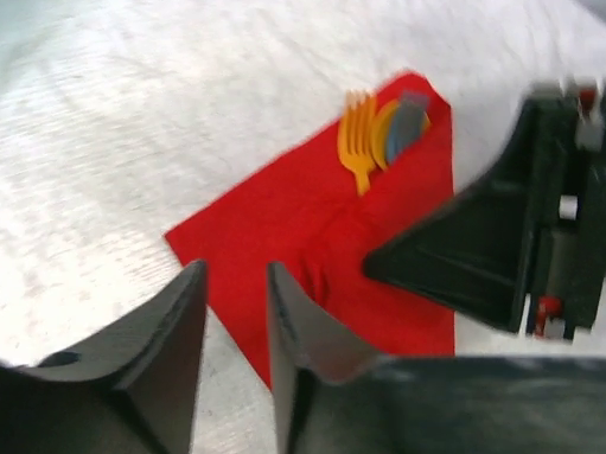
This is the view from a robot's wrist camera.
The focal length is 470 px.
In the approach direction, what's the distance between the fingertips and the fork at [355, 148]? The fork at [355, 148] is 13.2 cm ahead.
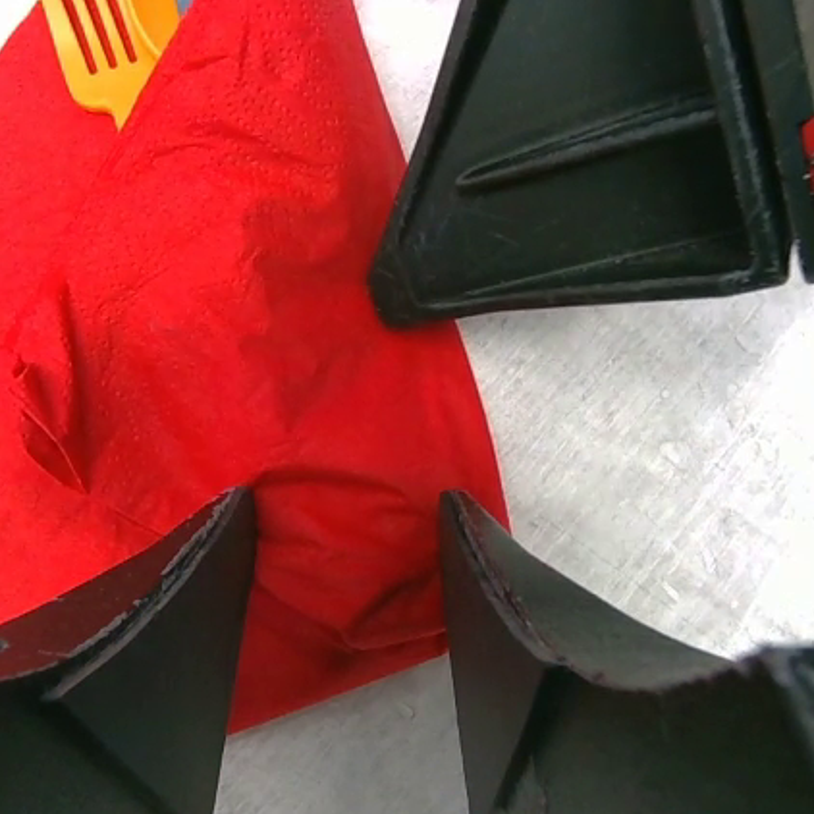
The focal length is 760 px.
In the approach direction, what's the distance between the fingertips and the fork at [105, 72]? The fork at [105, 72] is 8.7 cm ahead.
